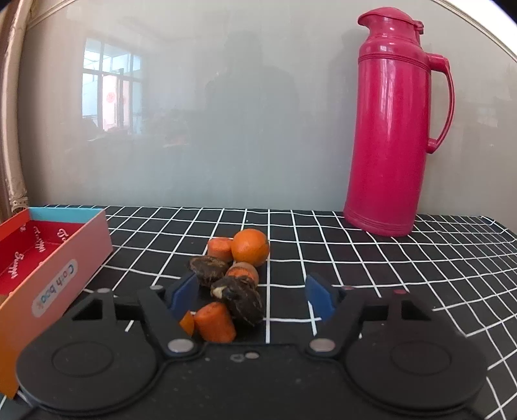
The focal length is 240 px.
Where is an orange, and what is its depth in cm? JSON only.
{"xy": [250, 245], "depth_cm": 24.8}
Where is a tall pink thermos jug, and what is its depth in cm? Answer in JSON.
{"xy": [392, 143], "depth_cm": 30.1}
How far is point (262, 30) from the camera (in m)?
0.334
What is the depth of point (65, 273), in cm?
17.4
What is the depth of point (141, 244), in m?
0.301
